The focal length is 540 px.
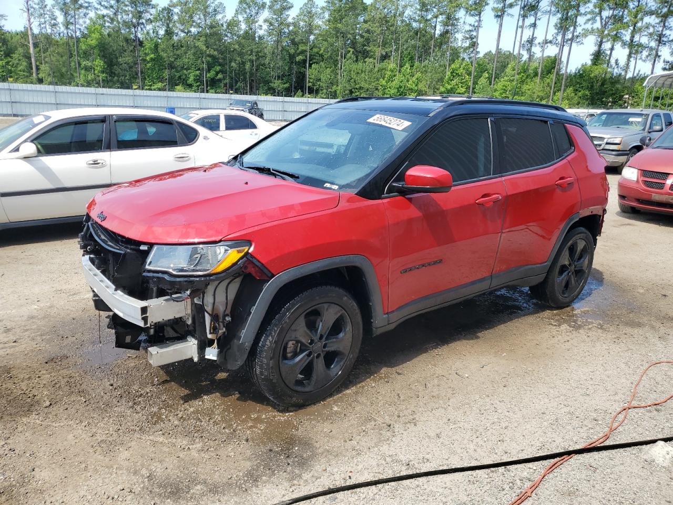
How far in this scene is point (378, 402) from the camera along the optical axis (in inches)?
134

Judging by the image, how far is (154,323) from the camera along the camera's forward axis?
109 inches

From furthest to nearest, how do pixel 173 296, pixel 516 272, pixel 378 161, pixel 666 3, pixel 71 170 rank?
1. pixel 666 3
2. pixel 71 170
3. pixel 516 272
4. pixel 378 161
5. pixel 173 296

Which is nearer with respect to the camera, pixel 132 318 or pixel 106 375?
pixel 132 318

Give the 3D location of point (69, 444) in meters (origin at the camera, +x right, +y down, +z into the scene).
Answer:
(-1.43, 1.03, 2.88)

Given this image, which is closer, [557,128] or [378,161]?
[378,161]

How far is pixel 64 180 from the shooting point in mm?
6430

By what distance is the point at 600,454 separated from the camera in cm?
297

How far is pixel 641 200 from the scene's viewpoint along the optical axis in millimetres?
9289

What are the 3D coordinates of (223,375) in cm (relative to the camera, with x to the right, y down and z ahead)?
(-76, 83, 363)

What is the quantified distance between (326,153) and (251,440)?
1.96m

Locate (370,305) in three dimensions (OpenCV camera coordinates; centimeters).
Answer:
(21, 33, 338)

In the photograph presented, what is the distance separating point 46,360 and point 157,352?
150cm

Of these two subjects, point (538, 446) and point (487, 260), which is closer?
point (538, 446)

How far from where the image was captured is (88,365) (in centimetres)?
371

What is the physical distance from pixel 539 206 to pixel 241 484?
3.13m

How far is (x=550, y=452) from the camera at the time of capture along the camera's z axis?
2.97 m

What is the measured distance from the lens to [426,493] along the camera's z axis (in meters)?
2.62

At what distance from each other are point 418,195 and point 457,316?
173 cm

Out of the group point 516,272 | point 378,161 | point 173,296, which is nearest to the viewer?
point 173,296

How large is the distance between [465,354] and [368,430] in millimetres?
1308

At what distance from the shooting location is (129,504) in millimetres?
2471

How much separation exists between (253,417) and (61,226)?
5678 millimetres
